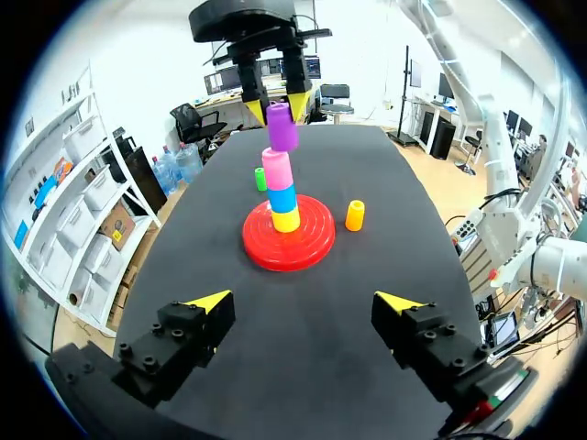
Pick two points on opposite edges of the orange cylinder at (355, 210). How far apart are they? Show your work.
Physical size: about 6.0 cm
Endpoints: (352, 231), (358, 199)
Apparent size = sqrt((358 - 352)^2 + (231 - 199)^2) = 33 px
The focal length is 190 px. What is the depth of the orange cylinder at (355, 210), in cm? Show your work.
Depth = focal length * physical size / apparent size = 190 * 6.0 / 33 = 34.5 cm
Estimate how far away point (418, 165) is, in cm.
176.5
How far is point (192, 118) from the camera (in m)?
1.803
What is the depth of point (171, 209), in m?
1.563
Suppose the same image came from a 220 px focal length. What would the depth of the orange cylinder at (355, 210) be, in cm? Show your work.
Depth = focal length * physical size / apparent size = 220 * 6.0 / 33 = 40.0 cm
